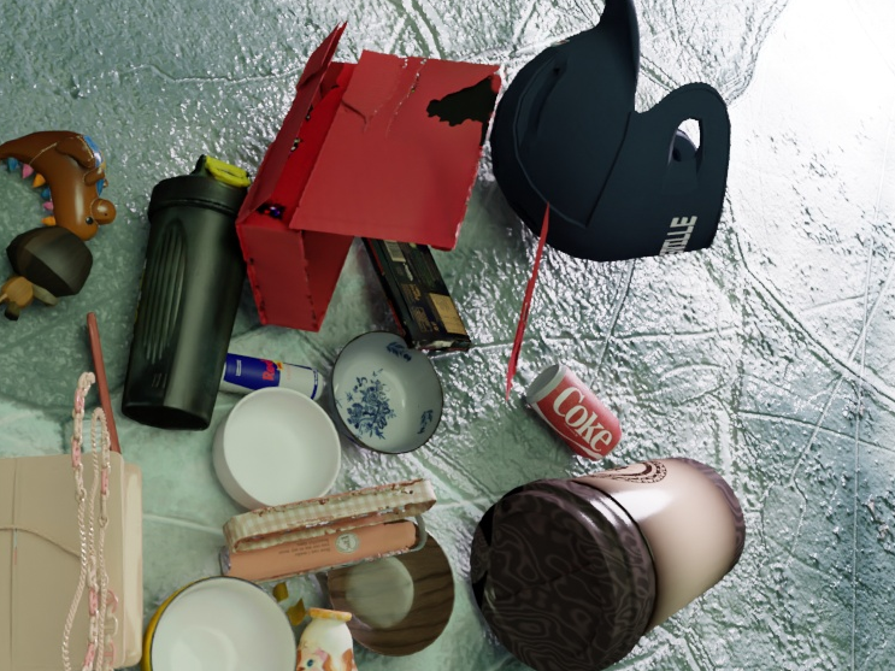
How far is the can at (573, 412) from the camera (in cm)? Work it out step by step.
Edge pixels: (536, 376), (611, 451)
True size ≈ 10.5 cm
Size in the image = √((611 − 536)² + (451 − 376)²) = 106 px
Focal length ≈ 1110 px
Distance from the camera = focal length × true size ÷ size in the image = 1110 × 10.5 ÷ 106 = 110.0 cm
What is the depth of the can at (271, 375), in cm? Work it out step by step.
Edge pixels: (223, 371), (323, 388)
True size ≈ 8.7 cm
Size in the image = √((323 − 223)² + (388 − 371)²) = 101 px
Distance from the camera = focal length × true size ÷ size in the image = 1110 × 8.7 ÷ 101 = 95.6 cm
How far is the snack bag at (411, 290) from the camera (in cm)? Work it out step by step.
Edge pixels: (393, 240), (442, 353)
True size ≈ 11.6 cm
Size in the image = √((442 − 393)² + (353 − 240)²) = 123 px
Distance from the camera = focal length × true size ÷ size in the image = 1110 × 11.6 ÷ 123 = 104.7 cm
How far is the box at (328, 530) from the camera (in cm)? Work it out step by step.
Edge pixels: (221, 549), (431, 507)
True size ≈ 17.3 cm
Size in the image = √((431 − 221)² + (549 − 507)²) = 214 px
Distance from the camera = focal length × true size ÷ size in the image = 1110 × 17.3 ÷ 214 = 89.7 cm
